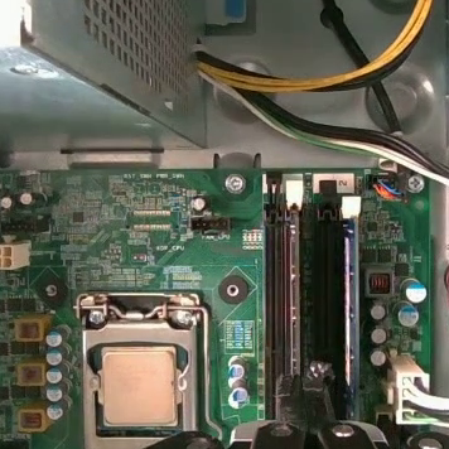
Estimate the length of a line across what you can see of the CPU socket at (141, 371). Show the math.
True size ≈ 4.6 cm
Opposite edges: (84, 375), (197, 369)
Apparent size = √((197 - 84)² + (375 - 369)²) = 113 px
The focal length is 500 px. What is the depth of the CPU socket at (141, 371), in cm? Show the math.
Distance = focal length × true size / apparent size = 500 × 4.6 / 113 = 20.4 cm
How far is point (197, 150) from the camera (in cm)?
21.1
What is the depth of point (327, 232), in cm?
19.1
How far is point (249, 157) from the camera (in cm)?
21.2
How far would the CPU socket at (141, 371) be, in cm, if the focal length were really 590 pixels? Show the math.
Distance = focal length × true size / apparent size = 590 × 4.6 / 113 = 24.0 cm
